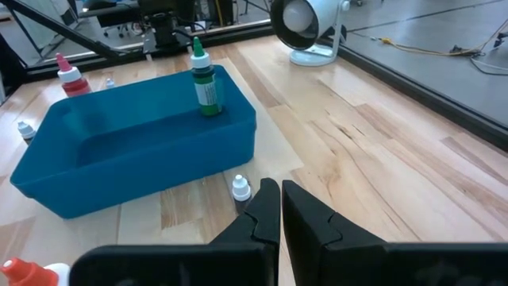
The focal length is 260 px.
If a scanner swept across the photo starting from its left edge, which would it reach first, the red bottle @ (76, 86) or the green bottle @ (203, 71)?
the red bottle
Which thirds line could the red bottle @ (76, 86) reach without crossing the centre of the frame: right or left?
left
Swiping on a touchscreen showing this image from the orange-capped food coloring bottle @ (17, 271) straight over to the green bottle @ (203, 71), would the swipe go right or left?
right
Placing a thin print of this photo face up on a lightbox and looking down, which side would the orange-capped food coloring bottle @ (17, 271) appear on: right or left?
left
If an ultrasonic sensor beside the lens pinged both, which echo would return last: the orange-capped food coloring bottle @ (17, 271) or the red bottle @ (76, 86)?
the red bottle
